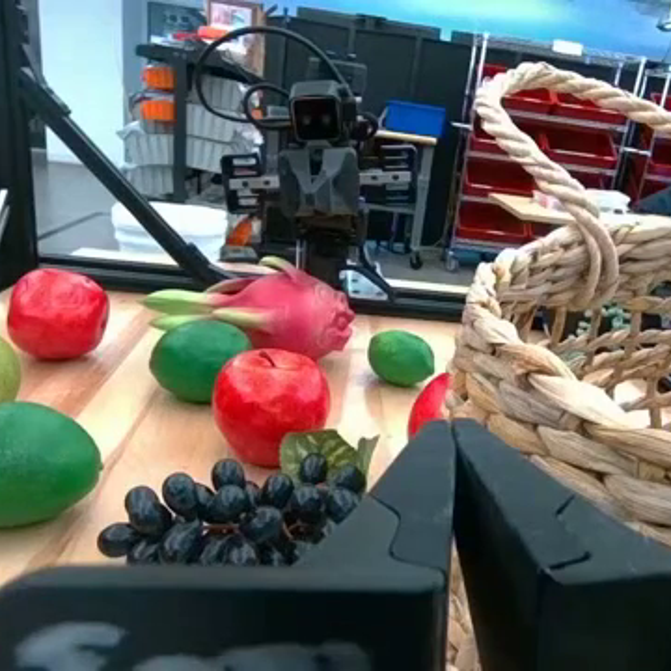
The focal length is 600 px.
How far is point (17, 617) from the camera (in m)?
0.035
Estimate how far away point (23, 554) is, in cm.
31.1
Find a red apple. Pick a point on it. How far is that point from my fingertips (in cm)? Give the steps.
Where the fingertips would meet: at (446, 441), depth ≈ 10.9 cm
Red apple: at (271, 401), depth ≈ 38.8 cm
Forward = object depth - fingertip depth = 38.8 - 10.9 = 27.9 cm
Right of the fingertips ≈ -8.6 cm
Down from the fingertips ≈ 2.2 cm
Total distance = √(forward² + right² + down²) = √(27.9² + (-8.6)² + 2.2²) = 29.3 cm
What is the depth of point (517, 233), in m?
4.356
